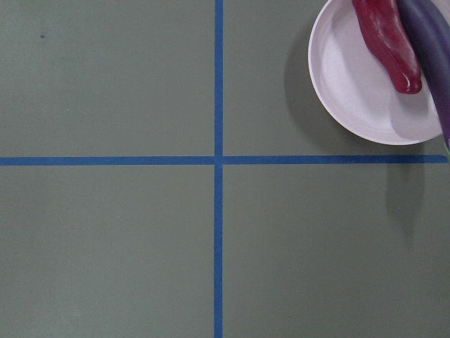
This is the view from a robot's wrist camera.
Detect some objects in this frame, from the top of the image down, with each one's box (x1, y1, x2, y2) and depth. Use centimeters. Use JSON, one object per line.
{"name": "white plate", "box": [308, 0, 442, 145], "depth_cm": 39.0}
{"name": "red pepper", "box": [352, 0, 422, 94], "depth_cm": 36.4}
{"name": "purple eggplant", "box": [397, 0, 450, 151], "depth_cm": 34.4}

